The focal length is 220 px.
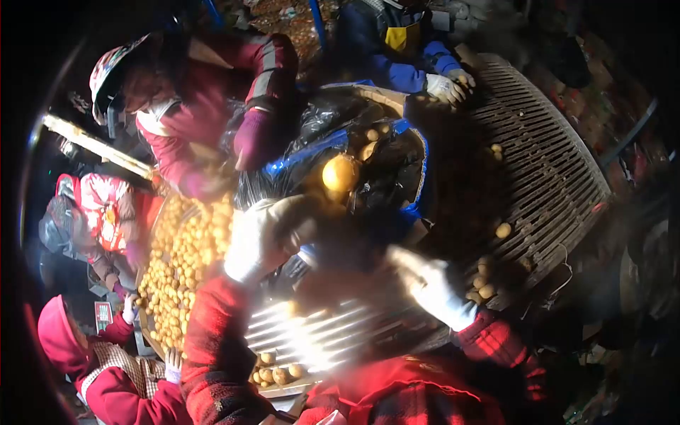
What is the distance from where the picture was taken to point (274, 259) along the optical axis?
0.820 feet

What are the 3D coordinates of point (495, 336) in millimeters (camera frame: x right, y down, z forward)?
(215, 152, 255)

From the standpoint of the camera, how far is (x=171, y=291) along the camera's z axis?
2.181 feet

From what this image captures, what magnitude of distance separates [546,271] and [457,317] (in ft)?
1.421

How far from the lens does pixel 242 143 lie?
0.359m

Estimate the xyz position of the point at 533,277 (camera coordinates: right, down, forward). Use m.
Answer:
(0.495, 0.115, 0.446)

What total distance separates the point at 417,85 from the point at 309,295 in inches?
27.20

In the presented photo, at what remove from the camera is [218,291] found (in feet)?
0.746

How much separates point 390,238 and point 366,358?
1.222 ft

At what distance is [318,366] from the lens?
53.3cm

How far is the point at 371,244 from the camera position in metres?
0.351

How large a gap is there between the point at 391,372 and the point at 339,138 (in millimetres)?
404

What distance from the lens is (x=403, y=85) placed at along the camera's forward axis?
58.8 centimetres

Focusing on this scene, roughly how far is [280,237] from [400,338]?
44.4 cm

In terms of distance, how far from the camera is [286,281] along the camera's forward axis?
0.401m

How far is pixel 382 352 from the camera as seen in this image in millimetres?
526

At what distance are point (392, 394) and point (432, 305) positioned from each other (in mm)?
144

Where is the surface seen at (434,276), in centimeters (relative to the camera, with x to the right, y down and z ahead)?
(11.3, 5.6, 28.9)
